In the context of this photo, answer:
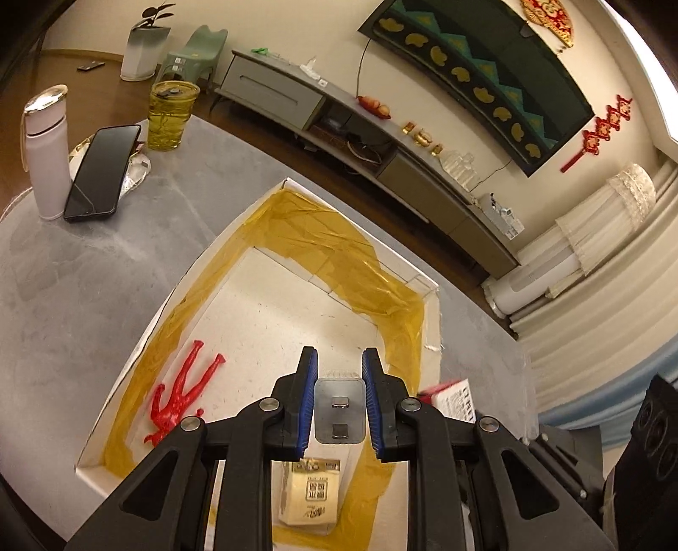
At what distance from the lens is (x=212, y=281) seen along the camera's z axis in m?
0.23

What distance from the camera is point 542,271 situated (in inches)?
57.36

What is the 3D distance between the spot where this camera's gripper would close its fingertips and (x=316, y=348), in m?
0.19

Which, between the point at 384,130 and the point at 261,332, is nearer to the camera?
the point at 261,332

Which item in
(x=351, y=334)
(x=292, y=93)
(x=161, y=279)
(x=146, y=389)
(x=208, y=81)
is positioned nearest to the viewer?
(x=146, y=389)

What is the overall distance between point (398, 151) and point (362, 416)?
1.42 m

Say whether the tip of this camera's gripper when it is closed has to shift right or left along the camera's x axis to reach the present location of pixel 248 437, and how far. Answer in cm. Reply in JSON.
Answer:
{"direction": "left", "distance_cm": 2.4}

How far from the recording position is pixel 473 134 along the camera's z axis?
131.7cm

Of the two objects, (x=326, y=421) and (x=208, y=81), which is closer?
(x=326, y=421)

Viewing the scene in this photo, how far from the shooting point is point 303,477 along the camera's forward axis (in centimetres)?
19.4

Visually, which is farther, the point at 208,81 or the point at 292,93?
the point at 208,81

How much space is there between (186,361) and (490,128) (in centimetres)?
178.9

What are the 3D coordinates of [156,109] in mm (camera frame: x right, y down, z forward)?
(-285, -277, 258)

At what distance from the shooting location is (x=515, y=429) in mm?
467

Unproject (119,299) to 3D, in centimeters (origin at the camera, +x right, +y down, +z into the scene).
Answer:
(-23.4, 1.2, 20.5)

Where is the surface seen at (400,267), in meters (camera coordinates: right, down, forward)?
(0.072, -0.024, 0.299)

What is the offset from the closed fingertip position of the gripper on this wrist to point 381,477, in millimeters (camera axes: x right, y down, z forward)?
(39, 141, 61)

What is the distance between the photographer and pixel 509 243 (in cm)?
162.1

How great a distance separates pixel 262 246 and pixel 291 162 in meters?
1.24

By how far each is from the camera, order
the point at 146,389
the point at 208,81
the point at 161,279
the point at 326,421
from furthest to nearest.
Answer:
1. the point at 208,81
2. the point at 161,279
3. the point at 146,389
4. the point at 326,421

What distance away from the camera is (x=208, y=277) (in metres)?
0.21

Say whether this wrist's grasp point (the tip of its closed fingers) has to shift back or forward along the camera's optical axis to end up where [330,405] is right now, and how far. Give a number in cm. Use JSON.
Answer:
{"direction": "back", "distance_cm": 3.2}

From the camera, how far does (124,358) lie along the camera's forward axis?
0.18 metres

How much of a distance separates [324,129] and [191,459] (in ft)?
5.15

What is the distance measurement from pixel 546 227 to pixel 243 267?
2.29m

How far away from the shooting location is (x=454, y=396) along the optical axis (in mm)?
123

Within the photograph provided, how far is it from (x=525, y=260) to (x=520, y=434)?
5.037 ft
